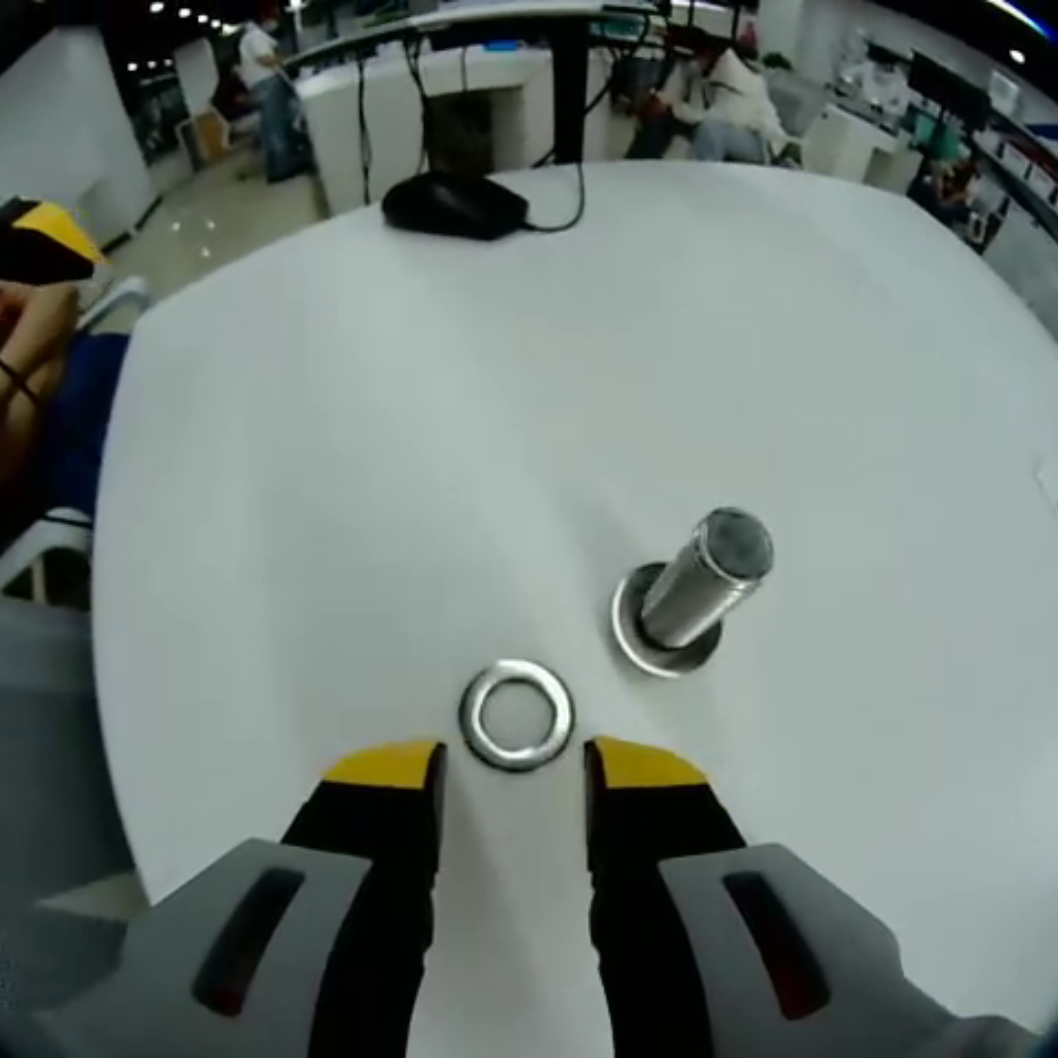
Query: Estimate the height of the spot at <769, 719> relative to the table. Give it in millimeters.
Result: Approximately 0 mm
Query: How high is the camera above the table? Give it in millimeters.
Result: Approximately 148 mm
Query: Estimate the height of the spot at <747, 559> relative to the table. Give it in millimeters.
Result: Approximately 67 mm
